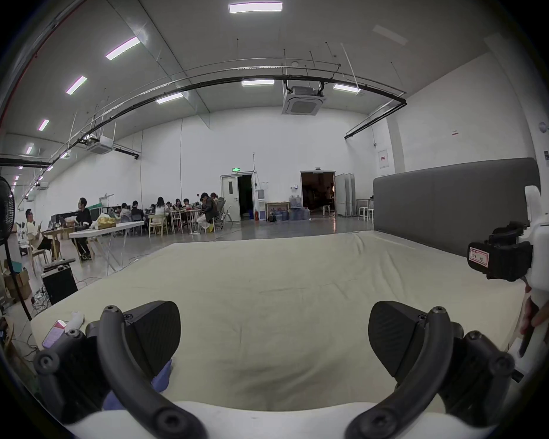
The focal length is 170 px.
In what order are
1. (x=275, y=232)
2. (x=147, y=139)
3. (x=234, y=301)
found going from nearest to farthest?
(x=234, y=301), (x=275, y=232), (x=147, y=139)

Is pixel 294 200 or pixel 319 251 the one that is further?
pixel 294 200

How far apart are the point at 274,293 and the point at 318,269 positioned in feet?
0.896

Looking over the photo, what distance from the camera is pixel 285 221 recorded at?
6.275 metres

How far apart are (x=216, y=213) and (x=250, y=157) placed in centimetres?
323.7

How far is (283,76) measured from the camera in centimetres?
298.3

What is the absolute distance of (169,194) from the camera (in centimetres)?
669.6

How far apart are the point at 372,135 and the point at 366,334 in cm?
959.6

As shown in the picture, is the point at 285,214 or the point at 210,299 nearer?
the point at 210,299

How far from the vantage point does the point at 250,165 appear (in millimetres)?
6913

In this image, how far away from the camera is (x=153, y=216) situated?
4350 millimetres

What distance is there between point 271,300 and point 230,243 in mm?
875

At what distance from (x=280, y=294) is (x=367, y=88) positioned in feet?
16.583

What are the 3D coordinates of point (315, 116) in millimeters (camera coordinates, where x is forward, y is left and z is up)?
(6805, -1934, 4837)

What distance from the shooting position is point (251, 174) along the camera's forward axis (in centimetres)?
695.6

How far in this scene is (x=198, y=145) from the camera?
6596 mm

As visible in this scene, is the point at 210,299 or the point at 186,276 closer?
the point at 210,299

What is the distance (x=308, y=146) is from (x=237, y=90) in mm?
3855

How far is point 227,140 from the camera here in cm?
669.6

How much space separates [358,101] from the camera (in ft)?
18.844

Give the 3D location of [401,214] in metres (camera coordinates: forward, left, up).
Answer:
(1.059, -0.978, 0.038)

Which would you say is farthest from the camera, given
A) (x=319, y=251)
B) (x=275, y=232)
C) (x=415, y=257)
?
(x=275, y=232)

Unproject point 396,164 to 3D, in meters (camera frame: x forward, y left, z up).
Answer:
(5.995, -5.500, 2.494)
